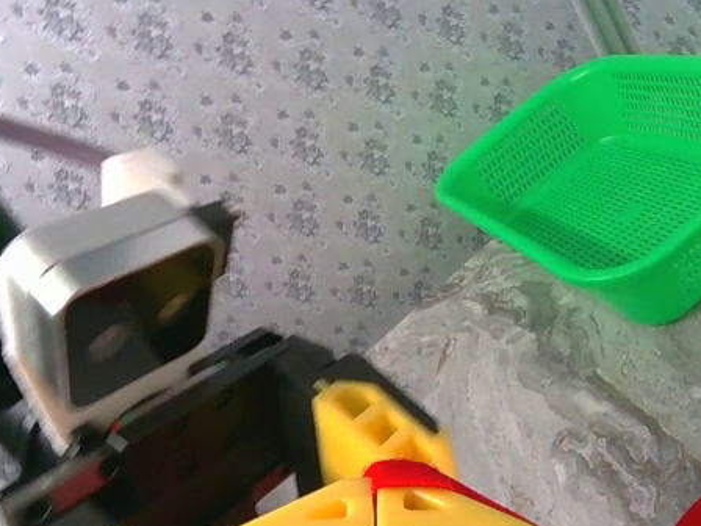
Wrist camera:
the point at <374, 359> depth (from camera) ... 73 cm
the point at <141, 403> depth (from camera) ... 18 cm
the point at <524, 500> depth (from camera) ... 46 cm
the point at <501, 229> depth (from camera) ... 57 cm
